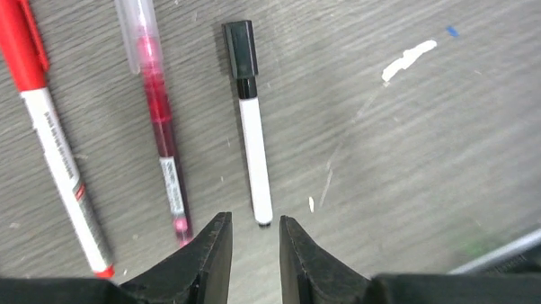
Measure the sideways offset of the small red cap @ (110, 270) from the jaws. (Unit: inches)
3.0 inches to the left
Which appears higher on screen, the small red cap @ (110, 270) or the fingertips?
The fingertips
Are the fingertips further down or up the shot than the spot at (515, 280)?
Up
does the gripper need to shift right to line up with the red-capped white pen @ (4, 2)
No
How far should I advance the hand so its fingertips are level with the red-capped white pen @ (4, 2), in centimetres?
5.1 centimetres
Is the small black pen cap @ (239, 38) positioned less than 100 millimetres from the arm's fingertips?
Yes
